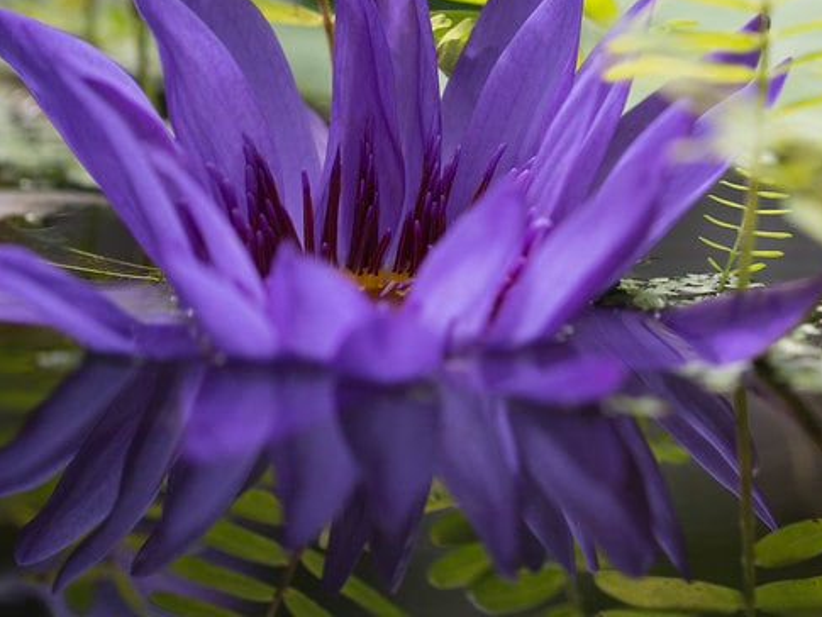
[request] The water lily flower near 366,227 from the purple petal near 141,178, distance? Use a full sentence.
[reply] The direct distance between the water lily flower near 366,227 and the purple petal near 141,178 works out to 4.2 centimeters.
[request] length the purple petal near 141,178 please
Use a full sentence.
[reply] End to end, the purple petal near 141,178 spans about 6.0 centimeters.
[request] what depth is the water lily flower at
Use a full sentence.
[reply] In camera coordinates, the water lily flower has a depth of 38.6 centimeters.
